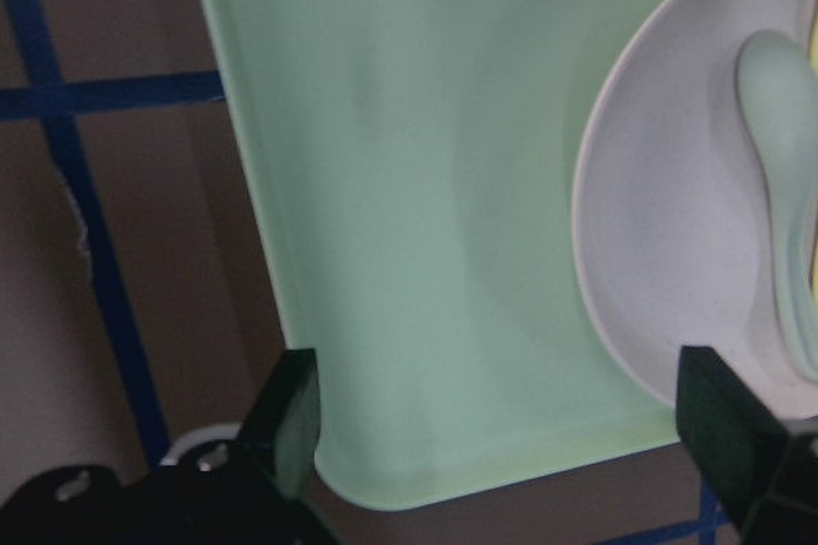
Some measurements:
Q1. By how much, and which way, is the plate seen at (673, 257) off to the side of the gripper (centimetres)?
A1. 8 cm right

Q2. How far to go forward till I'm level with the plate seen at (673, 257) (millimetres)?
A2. 114 mm

